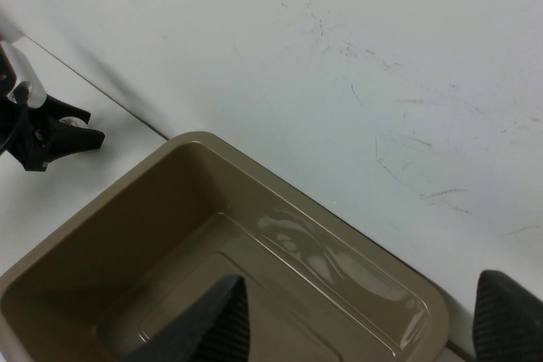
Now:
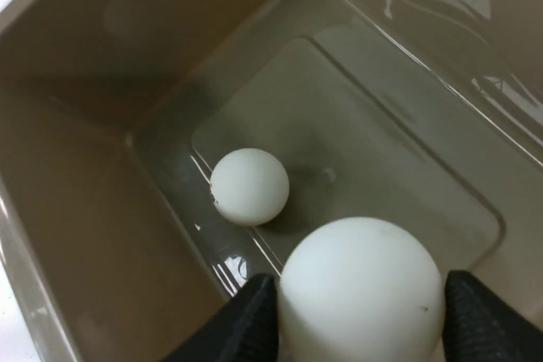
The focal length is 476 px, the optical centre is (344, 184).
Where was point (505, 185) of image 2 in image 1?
[341, 336]
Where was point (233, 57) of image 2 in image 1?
[171, 267]
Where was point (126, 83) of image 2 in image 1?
[97, 291]
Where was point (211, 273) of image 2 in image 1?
out of view
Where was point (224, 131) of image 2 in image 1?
[165, 318]
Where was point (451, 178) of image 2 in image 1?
[312, 334]
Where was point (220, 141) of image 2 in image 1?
[162, 325]
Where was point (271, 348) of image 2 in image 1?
on the gripper
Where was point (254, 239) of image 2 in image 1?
out of view
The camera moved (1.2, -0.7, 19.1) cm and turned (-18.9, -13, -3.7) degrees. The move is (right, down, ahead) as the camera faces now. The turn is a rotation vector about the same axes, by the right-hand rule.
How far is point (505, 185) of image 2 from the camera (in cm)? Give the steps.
In image 1: (341, 336)
Lens distortion: small
Corrected for the turn = (341, 336) rotated by (18.9, 13, 3.7) degrees = (444, 178)
Disparity in x = 444 − 505 = -61 px
Pixels from centre = 444 − 344 = 100 px
Depth = (focal length × move right − pixels from centre × move ahead) ÷ disparity = (476 × 1.2 − 100 × 19.1) ÷ (-61) = (571.2 − 1910) ÷ (-61) = -1338.8 ÷ (-61) = 21.9 cm
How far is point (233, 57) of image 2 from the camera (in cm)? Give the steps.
In image 1: (171, 267)
Lens distortion: small
Corrected for the turn = (171, 267) rotated by (18.9, 13, 3.7) degrees = (287, 100)
Disparity in x = 287 − 233 = 54 px
Pixels from centre = 287 − 344 = -57 px
Depth = (focal length × move right − pixels from centre × move ahead) ÷ disparity = (476 × 1.2 − (-57) × 19.1) ÷ 54 = (571.2 − (-1088.7)) ÷ 54 = 1659.9 ÷ 54 = 30.7 cm
